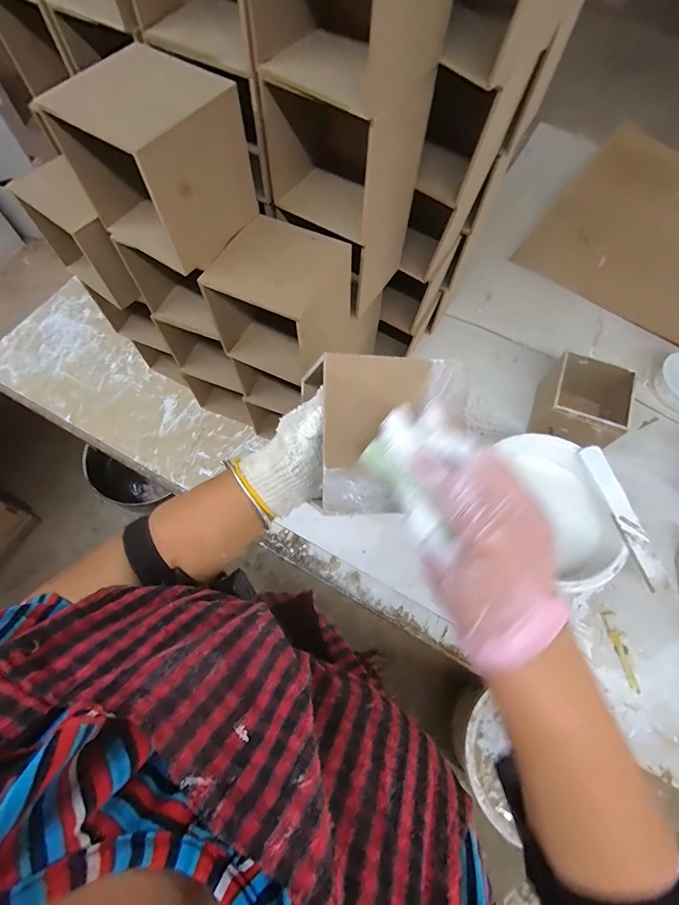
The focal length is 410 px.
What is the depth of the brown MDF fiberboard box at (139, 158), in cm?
37.1
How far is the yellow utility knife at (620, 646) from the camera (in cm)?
56.9
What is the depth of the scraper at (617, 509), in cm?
55.4
